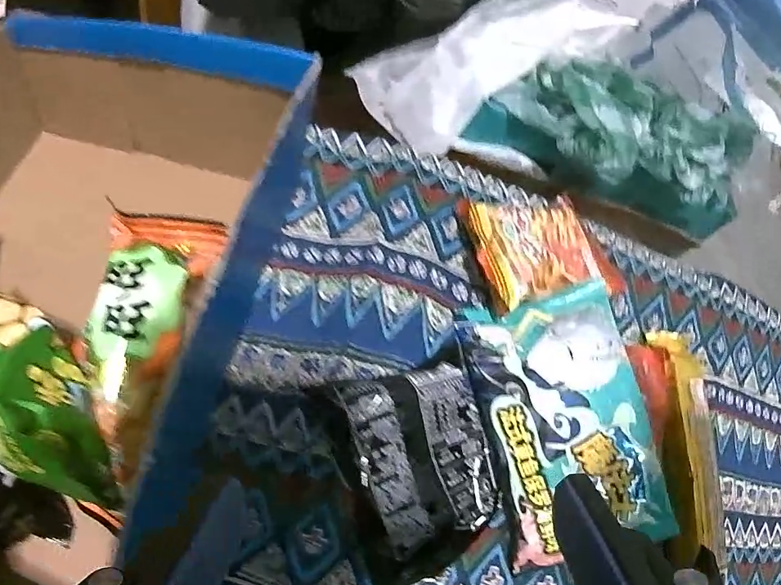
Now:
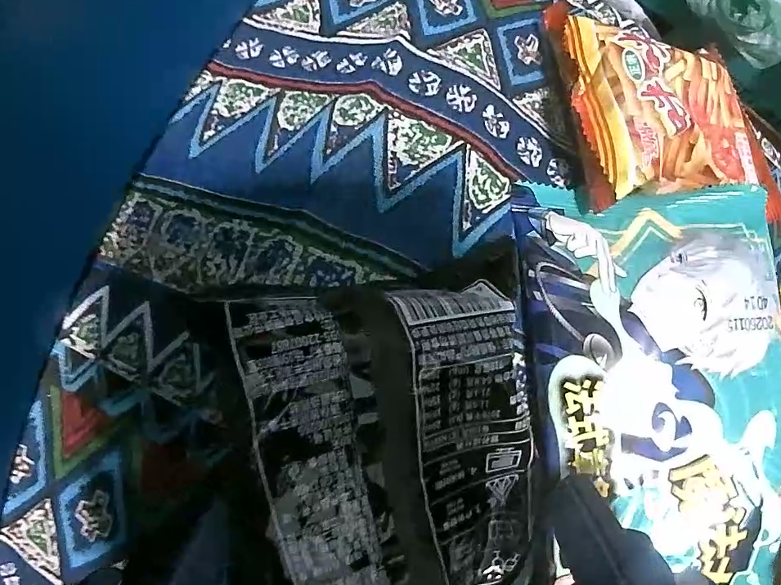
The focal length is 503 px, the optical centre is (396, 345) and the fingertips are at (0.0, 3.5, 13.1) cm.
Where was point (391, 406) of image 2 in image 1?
[414, 423]
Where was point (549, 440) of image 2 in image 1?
[497, 443]
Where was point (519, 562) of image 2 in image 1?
[494, 505]
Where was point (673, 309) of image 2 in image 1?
[553, 360]
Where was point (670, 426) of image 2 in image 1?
[565, 424]
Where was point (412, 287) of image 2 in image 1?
[412, 372]
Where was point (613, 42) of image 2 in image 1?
[497, 218]
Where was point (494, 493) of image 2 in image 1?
[471, 466]
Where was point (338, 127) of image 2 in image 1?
[356, 296]
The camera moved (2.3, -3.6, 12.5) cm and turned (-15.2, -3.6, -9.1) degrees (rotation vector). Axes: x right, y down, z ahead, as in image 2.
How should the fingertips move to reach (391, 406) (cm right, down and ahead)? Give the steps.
In image 1: (414, 423)
Lens distortion: small
Corrected for the turn = (414, 423) rotated by (15.2, 3.6, 9.1) degrees = (444, 294)
Parallax in y = 294 - 406 = -112 px
Pixels from centre = 294 - 345 = -51 px
Depth = (focal length * move down - pixels from centre * move ahead) / parallax = (503 * (-3.6) - (-51) * 12.5) / (-112) = (-1810.8 - (-637.5)) / (-112) = -1173.3 / (-112) = 10.5 cm
Right of the camera = (x - centre x) * depth / focal length = (391 - 396) * 10.5 / 503 = -0.1 cm
Down from the camera = (y - centre y) * depth / focal length = (406 - 345) * 10.5 / 503 = 1.3 cm
From the fingertips = (right, down, depth) - fingertips = (-0.1, 1.3, 10.5) - (0.0, 3.5, 13.1) = (-0.1, -2.2, -2.6) cm
Between the fingers? no
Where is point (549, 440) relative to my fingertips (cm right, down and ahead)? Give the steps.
In image 1: (497, 443)
Lens distortion: small
Corrected for the turn = (497, 443) rotated by (15.2, 3.6, 9.1) degrees = (522, 326)
Parallax in y = 326 - 440 = -114 px
Pixels from centre = 326 - 345 = -19 px
Depth = (focal length * move down - pixels from centre * move ahead) / parallax = (503 * (-3.6) - (-19) * 12.5) / (-114) = (-1810.8 - (-237.5)) / (-114) = -1573.3 / (-114) = 13.8 cm
Right of the camera ≈ 4.4 cm
Down from the camera ≈ 2.7 cm
From the fingertips = (right, down, depth) - fingertips = (4.4, 2.7, 13.8) - (0.0, 3.5, 13.1) = (4.4, -0.8, 0.7) cm
Between the fingers? maybe
